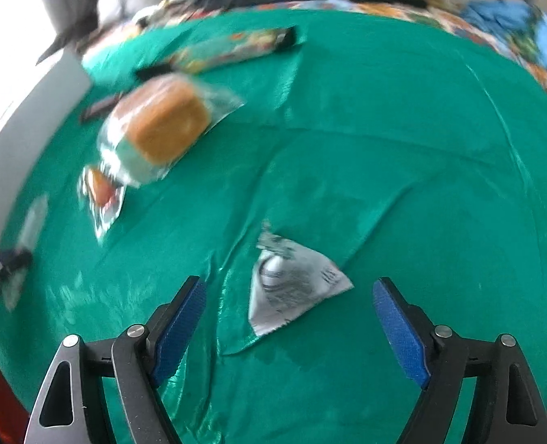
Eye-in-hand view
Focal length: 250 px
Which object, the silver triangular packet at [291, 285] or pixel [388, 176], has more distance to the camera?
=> pixel [388, 176]
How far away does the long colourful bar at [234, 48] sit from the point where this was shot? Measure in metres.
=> ~0.241 metres
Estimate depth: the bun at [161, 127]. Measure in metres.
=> ~0.164 metres
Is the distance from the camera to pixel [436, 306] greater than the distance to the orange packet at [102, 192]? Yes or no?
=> no
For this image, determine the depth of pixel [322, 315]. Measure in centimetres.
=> ~13.1 centimetres
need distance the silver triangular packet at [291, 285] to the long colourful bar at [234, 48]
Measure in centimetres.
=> ~26.9 centimetres
